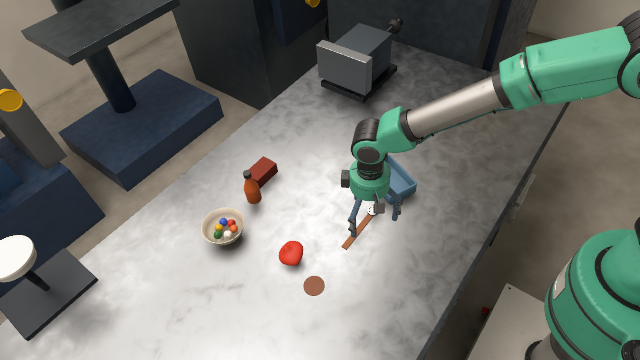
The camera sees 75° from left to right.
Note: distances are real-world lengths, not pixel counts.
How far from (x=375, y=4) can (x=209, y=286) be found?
164.9 centimetres

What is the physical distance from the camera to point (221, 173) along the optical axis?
65.42 inches

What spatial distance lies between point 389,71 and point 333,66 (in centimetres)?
30.2

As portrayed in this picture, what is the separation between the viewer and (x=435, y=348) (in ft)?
6.53

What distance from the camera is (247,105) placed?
326.5 cm

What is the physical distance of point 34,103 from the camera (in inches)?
133.20

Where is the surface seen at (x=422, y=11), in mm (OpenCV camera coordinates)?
(503, -827, 2039)

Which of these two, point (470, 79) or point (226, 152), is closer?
point (226, 152)

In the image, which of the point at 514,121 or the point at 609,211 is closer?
the point at 514,121

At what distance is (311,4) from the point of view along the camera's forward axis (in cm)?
266.5

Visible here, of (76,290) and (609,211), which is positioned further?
(609,211)

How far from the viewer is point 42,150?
2239mm

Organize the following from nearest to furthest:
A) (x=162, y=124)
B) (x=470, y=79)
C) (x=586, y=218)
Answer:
(x=470, y=79), (x=586, y=218), (x=162, y=124)

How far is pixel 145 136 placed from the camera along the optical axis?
111.77 inches

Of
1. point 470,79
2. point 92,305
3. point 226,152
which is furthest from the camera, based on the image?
point 470,79

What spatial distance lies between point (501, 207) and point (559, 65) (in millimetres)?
895

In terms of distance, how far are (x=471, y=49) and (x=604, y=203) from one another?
1303 millimetres

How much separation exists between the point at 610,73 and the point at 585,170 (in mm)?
2334

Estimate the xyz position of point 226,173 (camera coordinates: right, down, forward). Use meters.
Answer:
(-0.373, -0.026, 1.660)

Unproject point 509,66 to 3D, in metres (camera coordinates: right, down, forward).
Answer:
(0.329, -0.197, 0.722)

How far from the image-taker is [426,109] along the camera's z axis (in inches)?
32.26

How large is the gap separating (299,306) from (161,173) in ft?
6.32

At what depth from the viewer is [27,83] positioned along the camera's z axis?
3.28m
